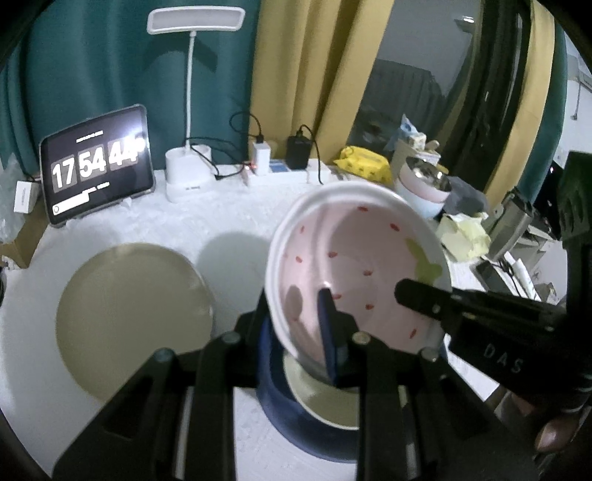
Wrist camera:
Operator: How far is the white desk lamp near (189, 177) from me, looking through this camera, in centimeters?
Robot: 38.8 centimeters
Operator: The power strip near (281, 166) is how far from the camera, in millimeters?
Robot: 466 millimeters
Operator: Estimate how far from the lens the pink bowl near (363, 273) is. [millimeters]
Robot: 167 millimeters
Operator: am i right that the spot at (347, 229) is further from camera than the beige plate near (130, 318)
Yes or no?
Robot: no
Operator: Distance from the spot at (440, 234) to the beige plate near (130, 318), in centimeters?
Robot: 52.8 centimeters
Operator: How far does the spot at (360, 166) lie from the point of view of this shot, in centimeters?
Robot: 47.6 centimeters
